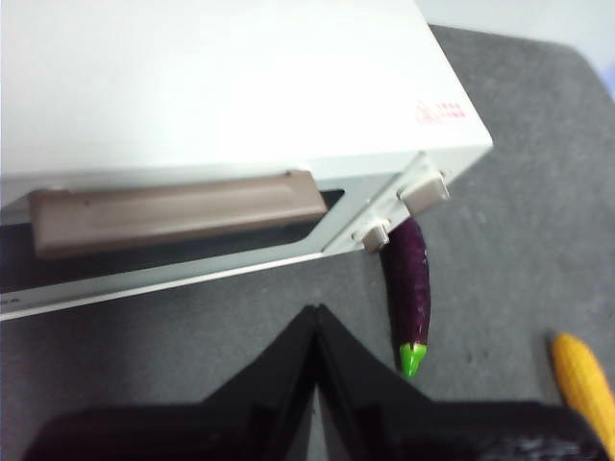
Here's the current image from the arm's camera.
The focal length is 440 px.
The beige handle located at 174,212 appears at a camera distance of 205 millimeters.
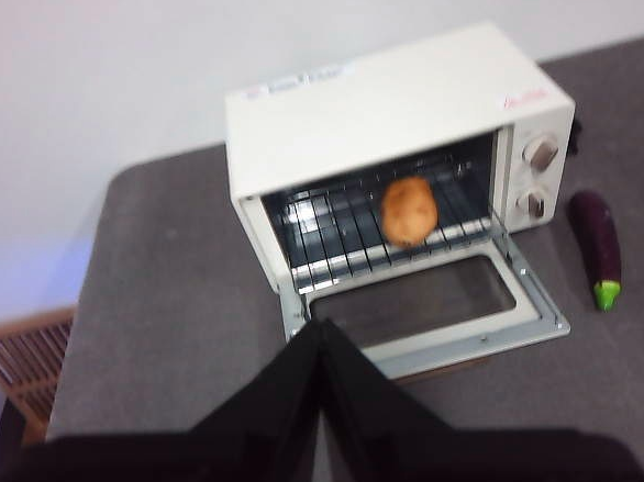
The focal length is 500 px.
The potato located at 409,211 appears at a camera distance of 535 millimeters.
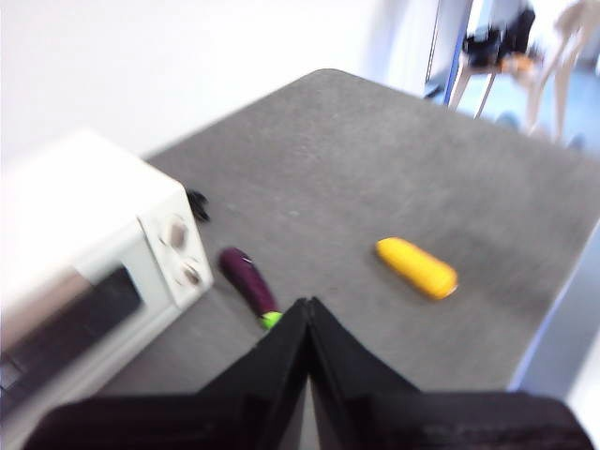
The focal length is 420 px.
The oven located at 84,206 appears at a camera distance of 464 millimeters.
